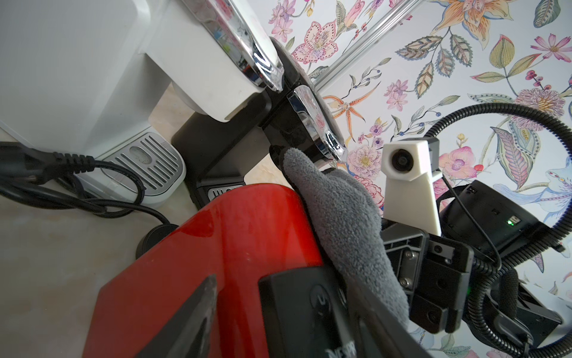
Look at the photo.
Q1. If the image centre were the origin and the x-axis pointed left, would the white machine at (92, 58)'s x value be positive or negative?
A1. positive

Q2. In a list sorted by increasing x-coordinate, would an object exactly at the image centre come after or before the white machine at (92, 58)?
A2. after

